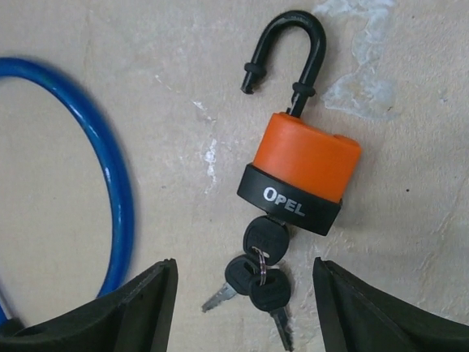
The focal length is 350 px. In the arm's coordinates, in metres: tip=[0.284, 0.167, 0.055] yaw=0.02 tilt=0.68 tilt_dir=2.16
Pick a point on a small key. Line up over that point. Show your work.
Small key: at (268, 295)
Where the gripper would land: (267, 241)
Offset right in the image ~ -0.002 m
Offset up in the image ~ -0.035 m
Image right, in the arm's axes = (cos(yaw), sin(yaw)) = (cos(0.02), sin(0.02)) = (1.000, 0.020)
Image up, in the arm's axes = (-sin(yaw), cos(yaw)) = (-0.020, 1.000)
Move = offset right * image right + offset up * image up = -0.002 * (1.000, 0.020) + (-0.035) * (-0.020, 1.000) = (-0.001, -0.035) m
Target = tip + move = (0.284, 0.167) + (-0.001, -0.035) = (0.283, 0.132) m
Distance to move = sqrt((-0.001)**2 + (-0.035)**2) = 0.035 m
Lined up to begin with (within 0.02 m)? 0.035 >= 0.02, so no
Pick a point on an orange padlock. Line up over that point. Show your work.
Orange padlock: at (298, 174)
Where the gripper would land: (267, 241)
Offset right in the image ~ 0.017 m
Offset up in the image ~ 0.035 m
Image right, in the arm's axes = (cos(yaw), sin(yaw)) = (cos(0.02), sin(0.02)) = (1.000, 0.020)
Image up, in the arm's axes = (-sin(yaw), cos(yaw)) = (-0.020, 1.000)
Move = offset right * image right + offset up * image up = 0.017 * (1.000, 0.020) + 0.035 * (-0.020, 1.000) = (0.016, 0.035) m
Target = tip + move = (0.284, 0.167) + (0.016, 0.035) = (0.300, 0.202) m
Distance to move = sqrt(0.016**2 + 0.035**2) = 0.038 m
Lined up to begin with (within 0.02 m)? 0.038 >= 0.02, so no
